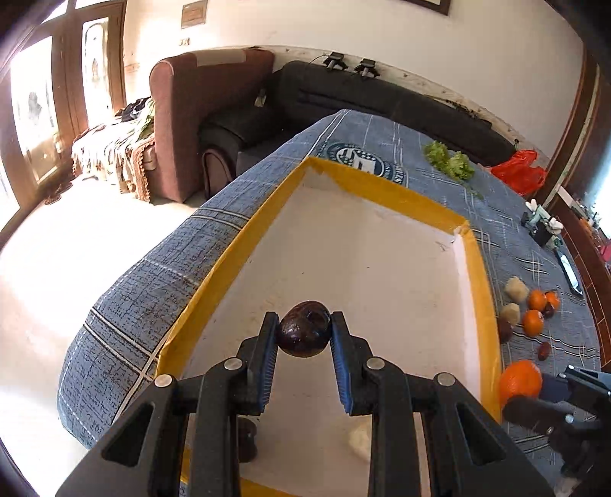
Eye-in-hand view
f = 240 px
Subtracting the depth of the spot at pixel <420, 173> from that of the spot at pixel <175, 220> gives 83.4cm.
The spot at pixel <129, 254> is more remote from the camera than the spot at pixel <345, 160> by 66.4cm.
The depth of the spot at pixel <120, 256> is 100.8cm.
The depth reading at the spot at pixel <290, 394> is 13.5cm.
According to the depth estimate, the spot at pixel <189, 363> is 13.0cm from the camera.
